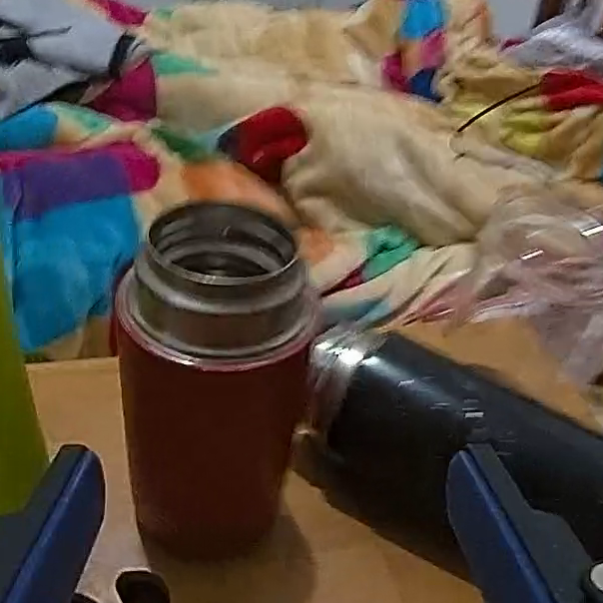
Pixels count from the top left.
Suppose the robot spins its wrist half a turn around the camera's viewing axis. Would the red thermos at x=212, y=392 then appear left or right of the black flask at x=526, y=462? Right
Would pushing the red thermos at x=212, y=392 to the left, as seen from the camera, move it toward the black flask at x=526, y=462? No
